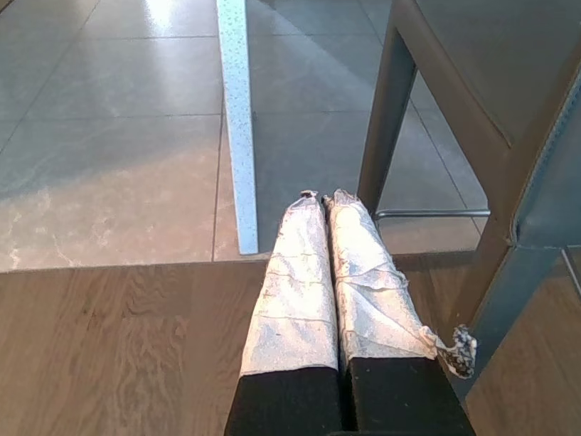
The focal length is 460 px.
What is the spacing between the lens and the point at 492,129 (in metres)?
0.35

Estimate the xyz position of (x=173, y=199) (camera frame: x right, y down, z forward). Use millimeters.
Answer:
(-295, -47, 1168)

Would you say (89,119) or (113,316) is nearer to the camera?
(113,316)

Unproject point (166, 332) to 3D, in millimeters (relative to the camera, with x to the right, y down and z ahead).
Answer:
(-241, 222, 885)

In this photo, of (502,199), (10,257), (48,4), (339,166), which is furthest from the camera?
(48,4)

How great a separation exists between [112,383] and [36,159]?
2.531 feet

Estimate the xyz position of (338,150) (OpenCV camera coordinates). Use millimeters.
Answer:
(139, -195, 1342)

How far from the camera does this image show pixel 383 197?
119.3 cm

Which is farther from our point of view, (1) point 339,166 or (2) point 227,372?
(1) point 339,166

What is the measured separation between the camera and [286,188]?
121.2 centimetres

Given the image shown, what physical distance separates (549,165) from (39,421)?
2.754 feet

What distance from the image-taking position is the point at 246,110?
781 mm

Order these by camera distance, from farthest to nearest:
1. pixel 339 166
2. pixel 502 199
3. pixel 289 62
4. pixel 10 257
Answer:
pixel 289 62
pixel 339 166
pixel 10 257
pixel 502 199

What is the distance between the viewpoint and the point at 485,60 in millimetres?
438

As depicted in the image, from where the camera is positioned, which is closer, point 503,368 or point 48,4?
point 503,368

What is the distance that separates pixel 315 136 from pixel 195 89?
49.0 centimetres

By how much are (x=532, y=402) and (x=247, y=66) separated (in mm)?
749

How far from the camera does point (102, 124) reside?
1422 millimetres

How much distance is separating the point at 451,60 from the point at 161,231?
806 mm

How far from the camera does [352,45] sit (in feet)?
6.15

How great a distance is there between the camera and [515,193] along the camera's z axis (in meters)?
0.30

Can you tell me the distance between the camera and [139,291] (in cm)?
95.5

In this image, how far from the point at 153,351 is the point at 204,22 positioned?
5.295 ft
